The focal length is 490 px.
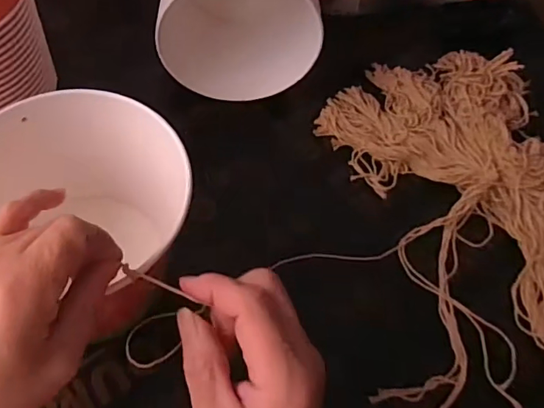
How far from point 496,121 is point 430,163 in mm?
82

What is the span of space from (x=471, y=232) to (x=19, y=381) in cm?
42.9

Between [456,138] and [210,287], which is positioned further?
[456,138]

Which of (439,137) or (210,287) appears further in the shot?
(439,137)

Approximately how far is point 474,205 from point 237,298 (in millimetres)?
317

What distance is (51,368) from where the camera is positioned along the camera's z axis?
22.6 centimetres

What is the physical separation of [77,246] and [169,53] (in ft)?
1.32

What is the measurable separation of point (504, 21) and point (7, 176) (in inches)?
26.62

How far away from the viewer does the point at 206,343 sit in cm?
25.9

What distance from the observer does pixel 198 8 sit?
0.56m

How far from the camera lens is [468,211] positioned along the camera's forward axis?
49.8cm

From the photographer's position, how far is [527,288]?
47.5cm

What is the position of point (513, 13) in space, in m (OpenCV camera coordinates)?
(0.323, -0.266, 0.698)

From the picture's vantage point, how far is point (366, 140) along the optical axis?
52.8cm

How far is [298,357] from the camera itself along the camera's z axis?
258mm

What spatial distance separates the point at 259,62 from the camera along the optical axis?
0.59 meters

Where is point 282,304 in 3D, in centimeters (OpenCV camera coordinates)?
(0.3, 5.1, 27.1)

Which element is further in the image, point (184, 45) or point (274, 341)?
point (184, 45)

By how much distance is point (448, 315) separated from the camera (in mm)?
454

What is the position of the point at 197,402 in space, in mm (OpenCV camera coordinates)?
(-40, 97, 257)

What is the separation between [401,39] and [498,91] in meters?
0.17
